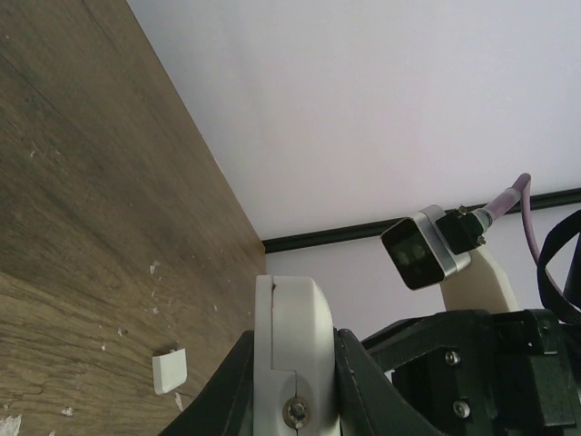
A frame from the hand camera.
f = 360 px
| distance camera to pixel x=139, y=407 (centimeters) | 31 |
| distance camera to pixel x=565, y=106 (centimeters) | 68 |
| distance camera to pixel x=264, y=65 (centimeters) | 55 |
| distance camera to pixel x=178, y=175 (centimeters) | 49 |
| distance camera to pixel x=311, y=327 (centimeters) | 7 |
| distance camera to pixel x=419, y=161 (centimeters) | 77 |
| distance between pixel x=139, y=407 and pixel x=311, y=327 (centimeters) | 31 |
| camera depth of pixel x=404, y=48 (centimeters) | 55 |
